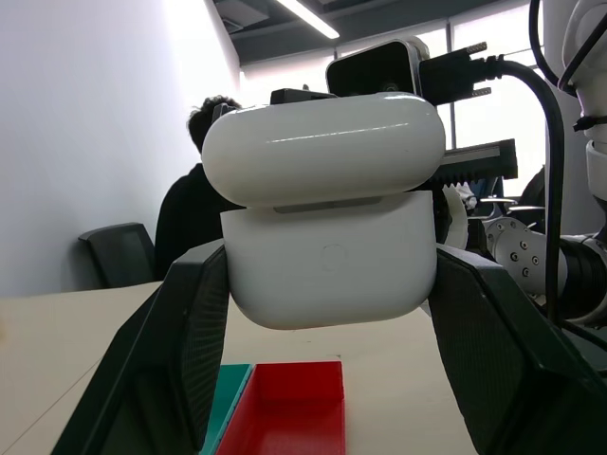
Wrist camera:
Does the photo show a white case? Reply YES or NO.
YES
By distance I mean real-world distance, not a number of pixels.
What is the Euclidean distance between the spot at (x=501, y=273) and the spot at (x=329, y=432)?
roughly 270 mm
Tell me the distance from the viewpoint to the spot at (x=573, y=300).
roughly 260 mm
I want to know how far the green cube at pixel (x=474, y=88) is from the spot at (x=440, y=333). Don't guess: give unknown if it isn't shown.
unknown
